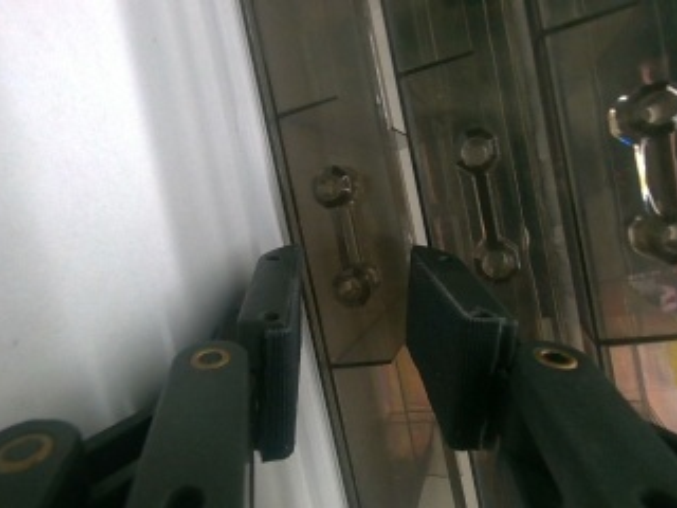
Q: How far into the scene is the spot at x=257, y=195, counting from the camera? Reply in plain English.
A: Approximately 11.9 centimeters.
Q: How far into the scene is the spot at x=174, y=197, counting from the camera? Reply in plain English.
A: Approximately 8.8 centimeters.
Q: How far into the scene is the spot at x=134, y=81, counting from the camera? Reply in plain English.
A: Approximately 8.2 centimeters.
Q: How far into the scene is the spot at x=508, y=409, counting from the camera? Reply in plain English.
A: Approximately 6.6 centimeters.
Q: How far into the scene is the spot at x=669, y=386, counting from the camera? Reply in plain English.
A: Approximately 9.6 centimeters.
